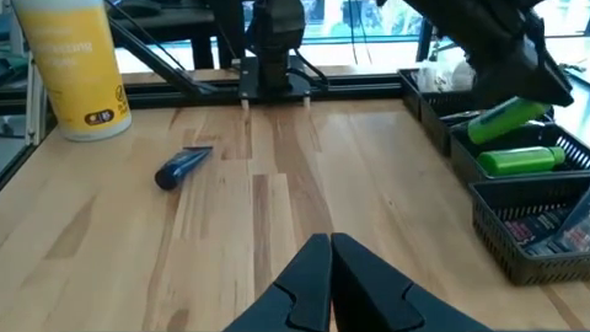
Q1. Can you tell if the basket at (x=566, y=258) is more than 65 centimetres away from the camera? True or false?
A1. false

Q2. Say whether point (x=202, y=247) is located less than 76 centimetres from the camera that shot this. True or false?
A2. true

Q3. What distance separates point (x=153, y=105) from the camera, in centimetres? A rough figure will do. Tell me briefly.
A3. From the viewpoint of this photo, point (x=153, y=105) is 69 centimetres away.

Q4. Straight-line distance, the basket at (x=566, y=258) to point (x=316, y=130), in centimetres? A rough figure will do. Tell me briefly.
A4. The actual distance between the basket at (x=566, y=258) and point (x=316, y=130) is close to 38 centimetres.

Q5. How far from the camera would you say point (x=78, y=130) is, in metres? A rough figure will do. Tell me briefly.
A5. Seen from the camera, point (x=78, y=130) lies at a depth of 0.58 metres.

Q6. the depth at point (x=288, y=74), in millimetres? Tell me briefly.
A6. Point (x=288, y=74) has a depth from the camera of 716 millimetres.

